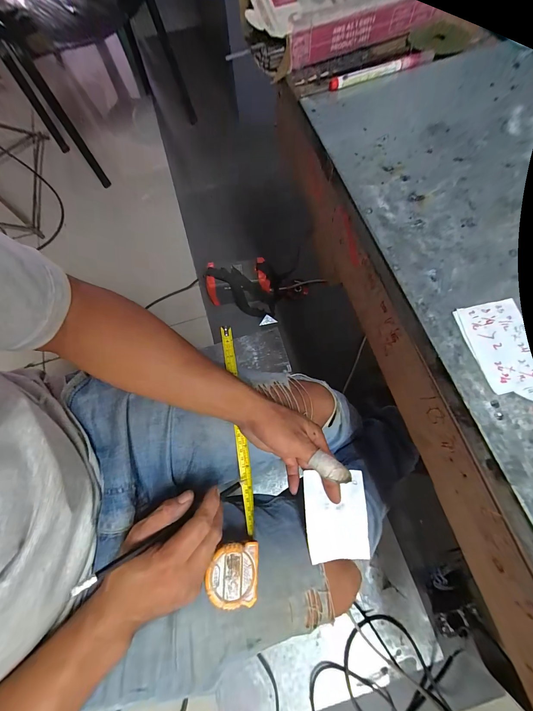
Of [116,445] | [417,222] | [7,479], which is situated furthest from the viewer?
[116,445]

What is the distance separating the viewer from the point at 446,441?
9.81 inches

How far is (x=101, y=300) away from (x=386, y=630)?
97.7cm

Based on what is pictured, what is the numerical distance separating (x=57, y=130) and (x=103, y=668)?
1947 millimetres

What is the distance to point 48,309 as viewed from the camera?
9.67 inches

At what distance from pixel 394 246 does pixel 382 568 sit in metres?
0.846

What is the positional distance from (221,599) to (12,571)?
186mm

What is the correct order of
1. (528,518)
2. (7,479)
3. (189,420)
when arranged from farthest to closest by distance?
1. (189,420)
2. (7,479)
3. (528,518)

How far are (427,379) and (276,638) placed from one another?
1.089 feet

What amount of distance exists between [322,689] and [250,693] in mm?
177

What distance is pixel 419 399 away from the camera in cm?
27.1

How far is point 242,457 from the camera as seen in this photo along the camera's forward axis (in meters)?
0.355

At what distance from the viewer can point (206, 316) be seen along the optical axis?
3.264 feet

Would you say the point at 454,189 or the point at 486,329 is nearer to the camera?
the point at 486,329

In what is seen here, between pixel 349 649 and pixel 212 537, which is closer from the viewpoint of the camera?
pixel 212 537

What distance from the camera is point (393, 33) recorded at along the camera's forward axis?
1.203 feet

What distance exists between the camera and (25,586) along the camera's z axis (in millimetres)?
216

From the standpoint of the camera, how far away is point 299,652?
2.245 feet

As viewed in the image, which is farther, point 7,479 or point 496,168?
point 496,168

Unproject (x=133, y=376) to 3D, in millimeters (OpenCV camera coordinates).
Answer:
(-156, 24, 315)

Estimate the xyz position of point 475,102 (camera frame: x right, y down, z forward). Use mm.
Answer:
(245, -295, 315)

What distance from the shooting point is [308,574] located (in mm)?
315

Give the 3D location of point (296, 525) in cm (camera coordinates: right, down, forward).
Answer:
(4.0, 22.4, 35.5)
